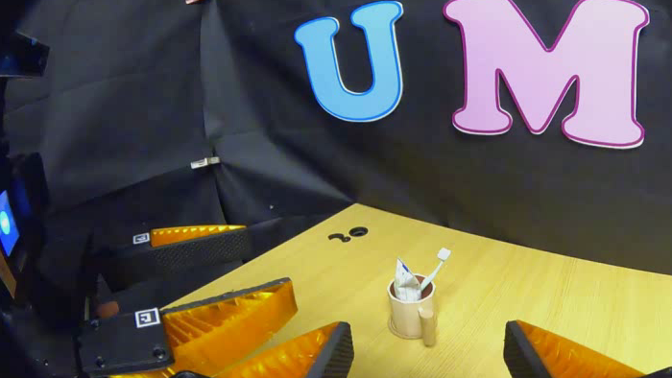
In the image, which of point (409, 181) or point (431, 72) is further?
point (409, 181)

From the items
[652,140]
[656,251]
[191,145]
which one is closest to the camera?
[652,140]

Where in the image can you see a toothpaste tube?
[404, 283]

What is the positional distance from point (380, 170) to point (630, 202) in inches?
18.42

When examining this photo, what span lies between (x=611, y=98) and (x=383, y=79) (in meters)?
0.364

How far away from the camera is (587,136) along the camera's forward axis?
0.303 metres

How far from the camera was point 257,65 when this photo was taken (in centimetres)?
69.7

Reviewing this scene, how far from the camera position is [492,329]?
1.120 ft

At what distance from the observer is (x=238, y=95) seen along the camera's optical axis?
767mm

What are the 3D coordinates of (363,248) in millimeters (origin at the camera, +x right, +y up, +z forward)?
(51, -134, 608)

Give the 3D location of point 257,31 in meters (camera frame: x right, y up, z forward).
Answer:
(-0.216, 0.415, 0.638)

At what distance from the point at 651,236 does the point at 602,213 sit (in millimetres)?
102

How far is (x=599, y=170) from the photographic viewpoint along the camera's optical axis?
12.18 inches

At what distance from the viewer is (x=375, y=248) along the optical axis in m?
0.598

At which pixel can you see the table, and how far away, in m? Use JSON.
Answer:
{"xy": [579, 306], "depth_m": 0.312}

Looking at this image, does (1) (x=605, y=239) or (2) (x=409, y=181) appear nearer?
(1) (x=605, y=239)

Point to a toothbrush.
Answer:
(439, 262)

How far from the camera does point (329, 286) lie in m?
0.522

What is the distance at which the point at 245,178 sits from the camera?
853mm

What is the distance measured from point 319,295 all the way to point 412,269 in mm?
171
